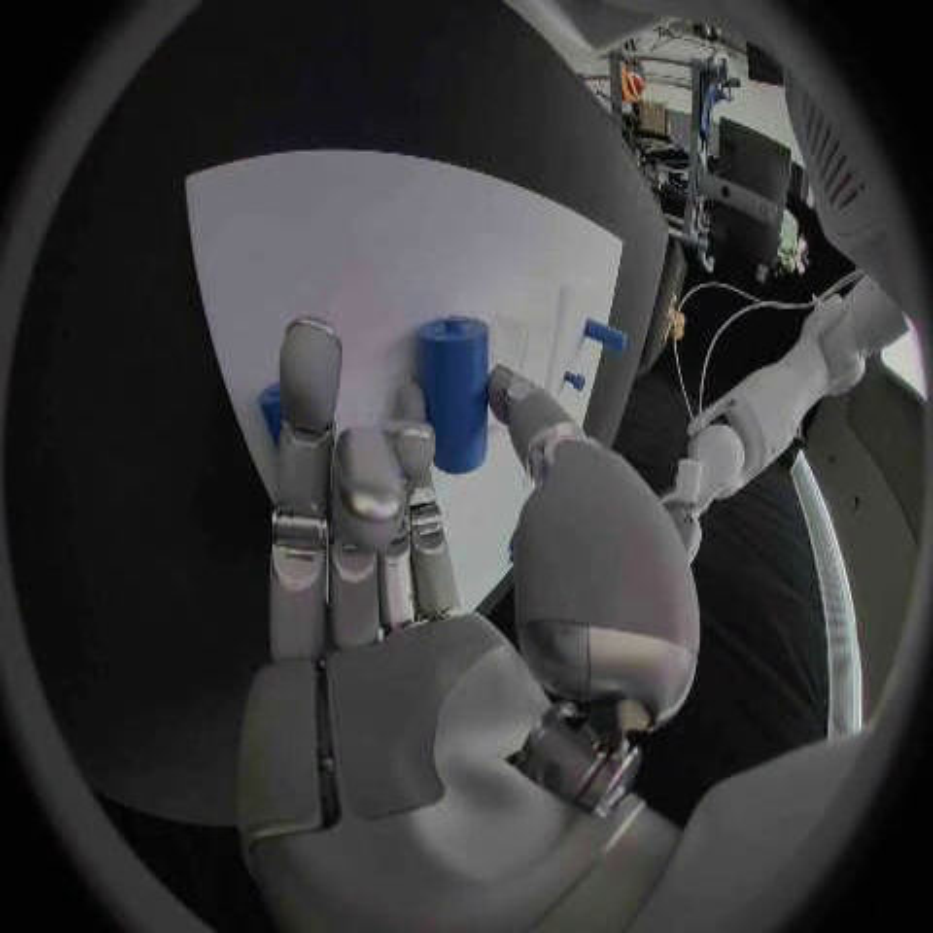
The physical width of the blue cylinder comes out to 30 millimetres.
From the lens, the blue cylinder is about 112 millimetres away.
